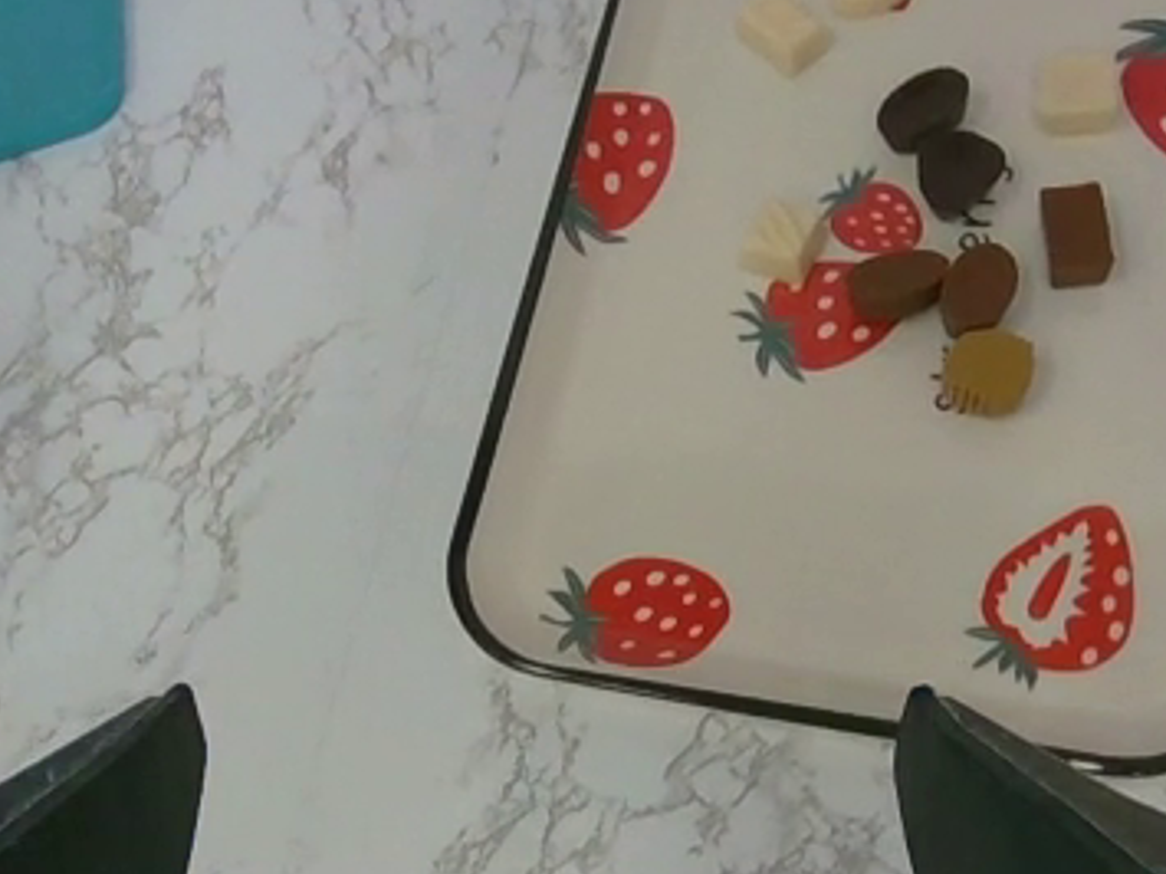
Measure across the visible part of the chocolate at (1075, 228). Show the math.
Real span ~ 3.6 cm
Opposite edges: (1070, 188), (1084, 285)
Apparent span = sqrt((1084 - 1070)**2 + (285 - 188)**2) = 98 px
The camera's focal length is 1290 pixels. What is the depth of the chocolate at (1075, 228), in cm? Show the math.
Depth = focal length * real span / apparent span = 1290 * 3.6 / 98 = 47.4 cm
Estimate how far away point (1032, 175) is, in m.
0.48
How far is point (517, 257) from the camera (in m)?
0.52
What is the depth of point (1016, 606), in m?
0.42
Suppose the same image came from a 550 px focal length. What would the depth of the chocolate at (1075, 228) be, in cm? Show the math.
Depth = focal length * real span / apparent span = 550 * 3.6 / 98 = 20.2 cm
